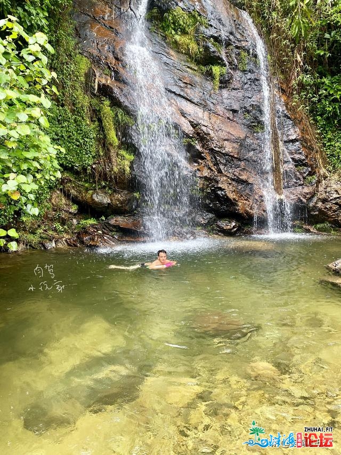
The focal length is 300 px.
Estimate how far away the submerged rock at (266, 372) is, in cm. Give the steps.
Endpoints: (248, 371), (279, 371)
Actual size ≈ 32.1 cm
Size in pixels = 279 − 248 = 31 px
Distance = focal length × actual size / size in pixels = 300 × 32.1 / 31 = 310.6 cm
